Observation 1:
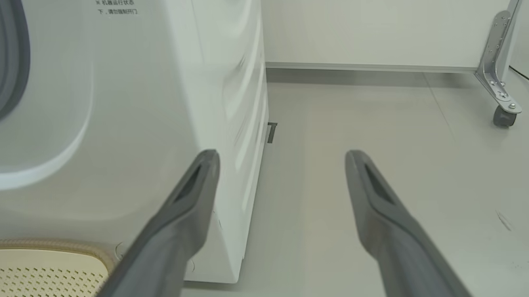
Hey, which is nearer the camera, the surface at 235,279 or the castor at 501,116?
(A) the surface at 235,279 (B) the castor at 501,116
A
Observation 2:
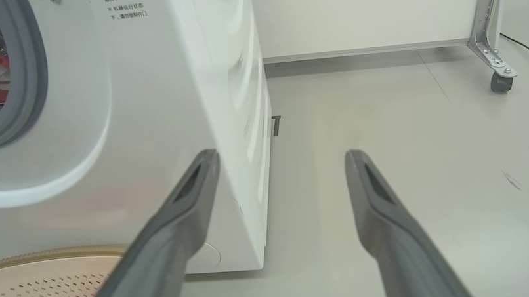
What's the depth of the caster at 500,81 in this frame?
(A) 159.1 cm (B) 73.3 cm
B
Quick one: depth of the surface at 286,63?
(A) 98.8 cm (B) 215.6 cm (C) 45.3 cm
A
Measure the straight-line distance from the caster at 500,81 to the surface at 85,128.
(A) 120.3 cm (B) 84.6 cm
B
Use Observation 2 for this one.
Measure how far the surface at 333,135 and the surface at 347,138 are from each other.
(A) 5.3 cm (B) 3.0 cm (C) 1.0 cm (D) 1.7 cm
B
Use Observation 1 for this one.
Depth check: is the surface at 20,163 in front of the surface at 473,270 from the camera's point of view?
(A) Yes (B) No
A
